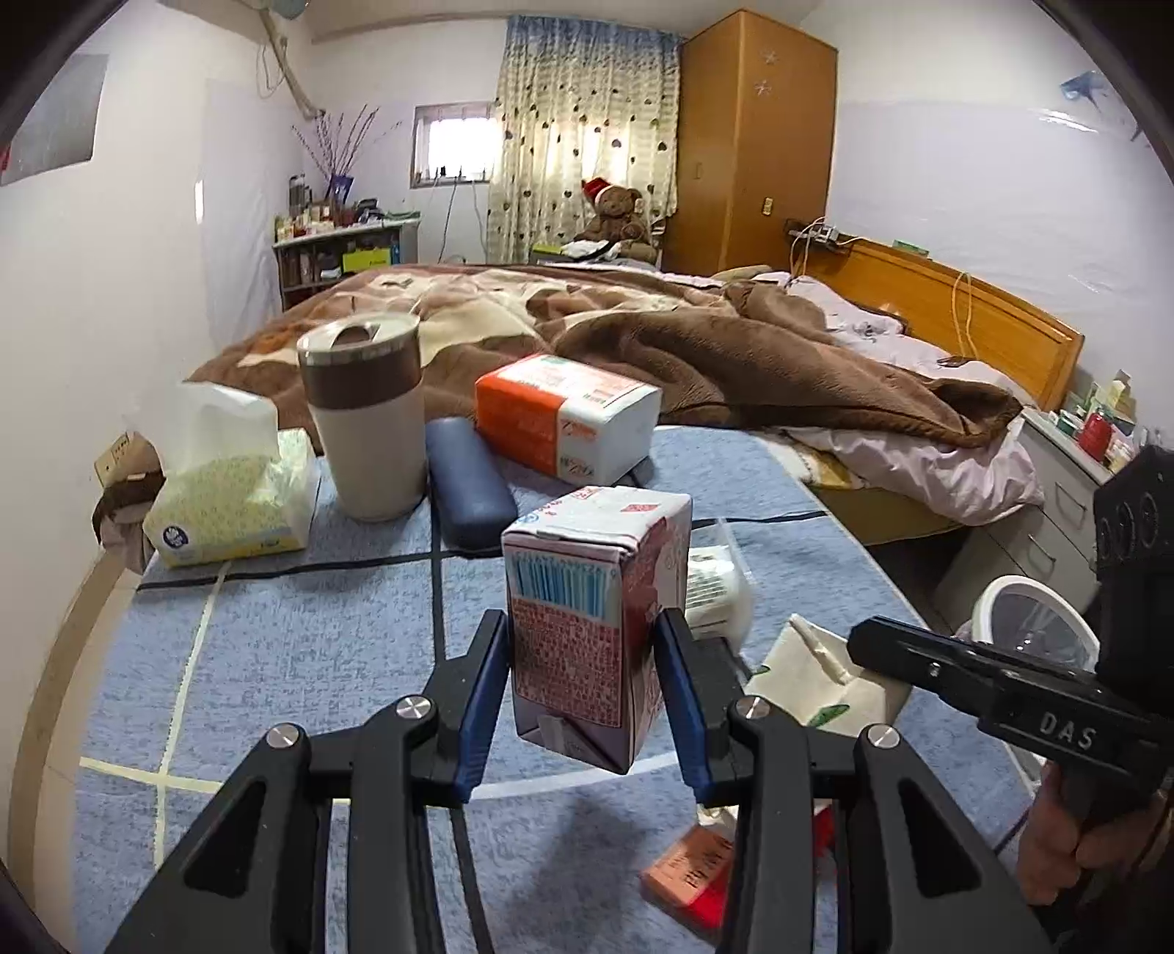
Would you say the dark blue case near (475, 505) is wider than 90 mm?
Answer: no
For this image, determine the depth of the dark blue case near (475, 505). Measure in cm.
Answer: 29.6 cm
